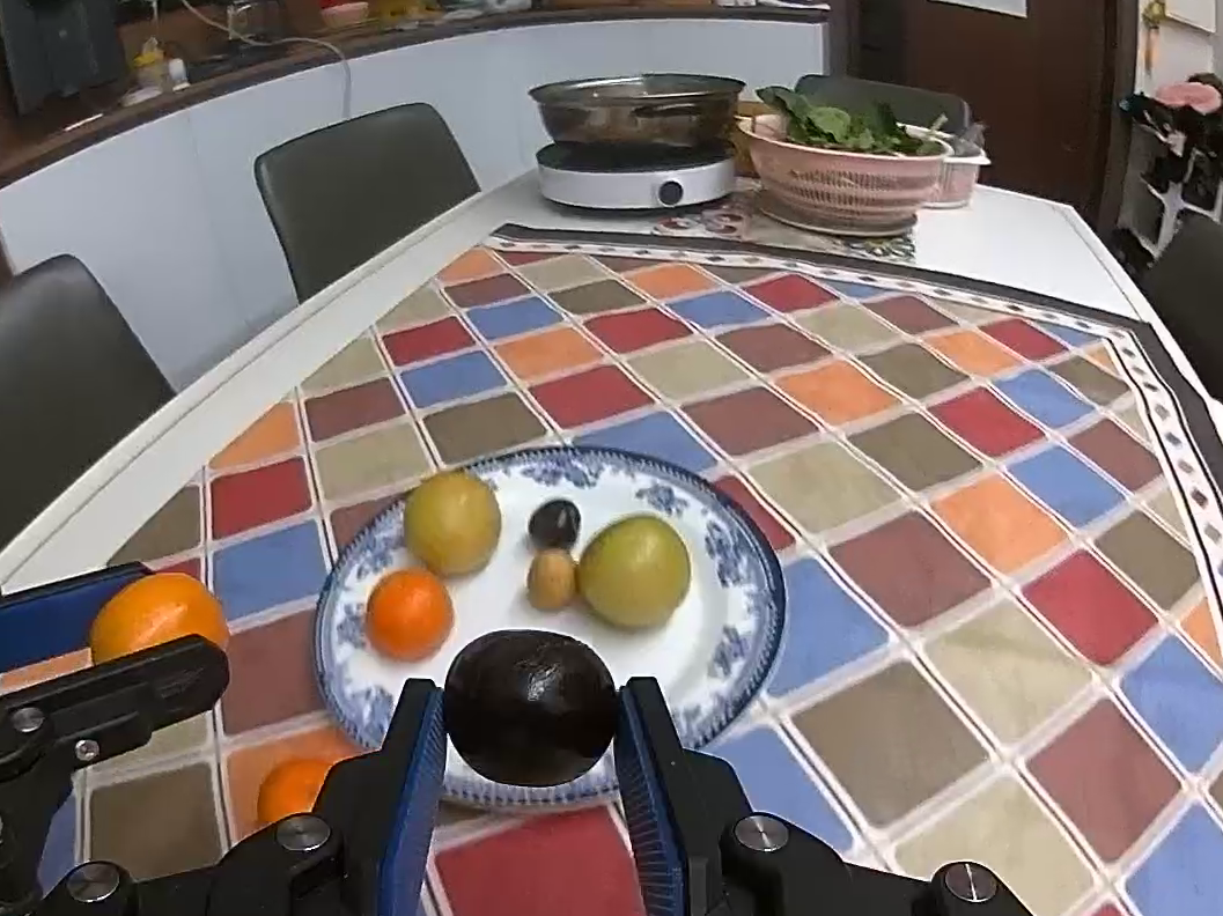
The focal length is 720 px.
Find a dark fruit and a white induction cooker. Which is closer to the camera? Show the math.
Dark fruit: at (530, 706), depth ≈ 11.1 cm
White induction cooker: at (641, 175), depth ≈ 71.7 cm
Depths: 11.1 < 71.7
Closer to the camera: dark fruit
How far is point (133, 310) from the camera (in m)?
0.97
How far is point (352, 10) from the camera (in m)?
1.44
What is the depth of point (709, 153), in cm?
74.4
